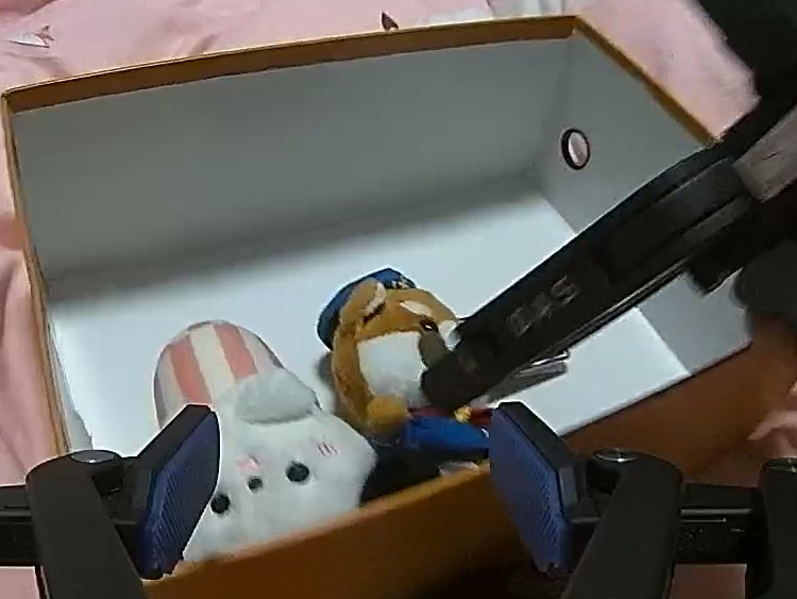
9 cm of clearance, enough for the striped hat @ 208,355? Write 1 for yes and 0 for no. 1
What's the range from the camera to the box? The camera is 38.0 cm from the box.
